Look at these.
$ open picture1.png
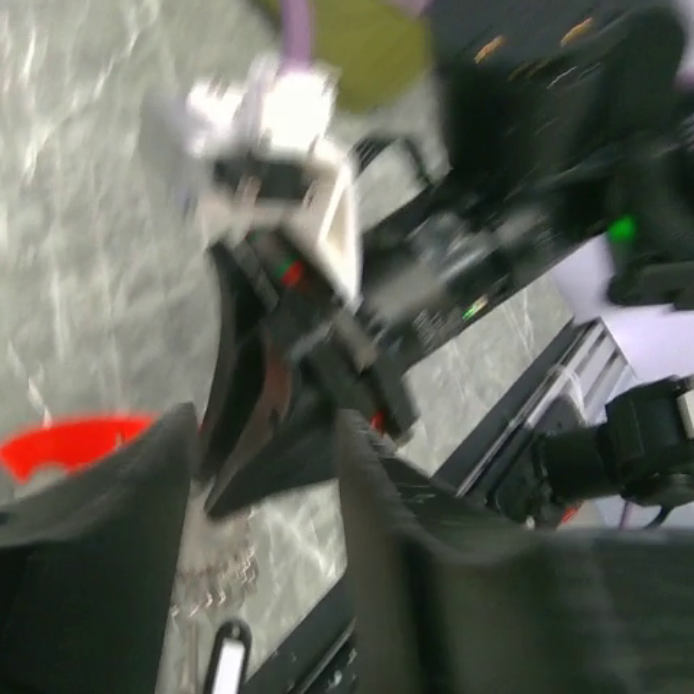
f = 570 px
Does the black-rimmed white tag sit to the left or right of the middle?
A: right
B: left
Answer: B
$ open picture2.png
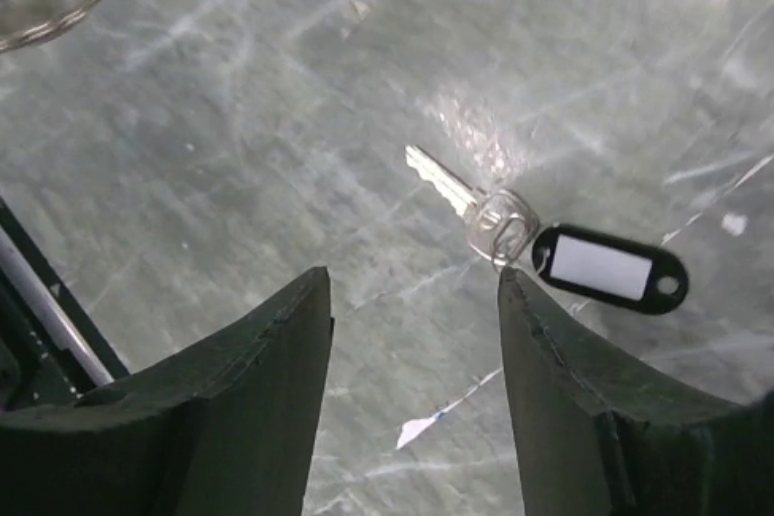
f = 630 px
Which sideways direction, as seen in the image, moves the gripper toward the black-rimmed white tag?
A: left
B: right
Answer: B
